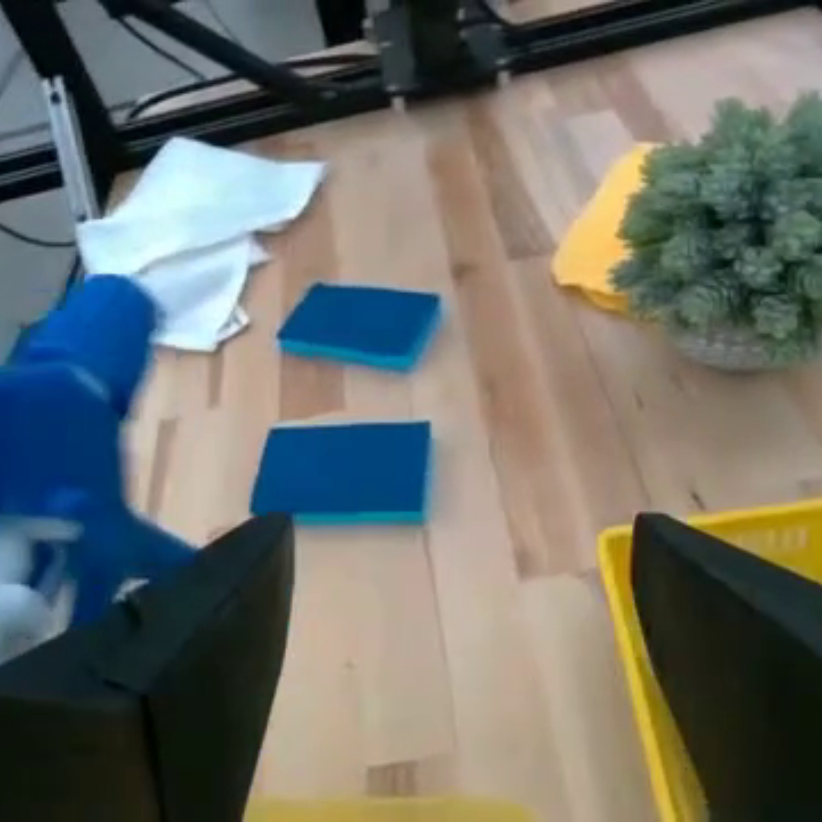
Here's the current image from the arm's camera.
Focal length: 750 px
How long is the blue sponge at pixel (341, 471) in actual size? Give it in millimetres.
105 millimetres.

Between the basket at pixel (814, 535) and the white cloth at pixel (215, 195), how far is it? Give it in millimetres.
539 millimetres.

Please identify which of the basket at pixel (814, 535) and the blue sponge at pixel (341, 471) is nearest the camera.
The basket.

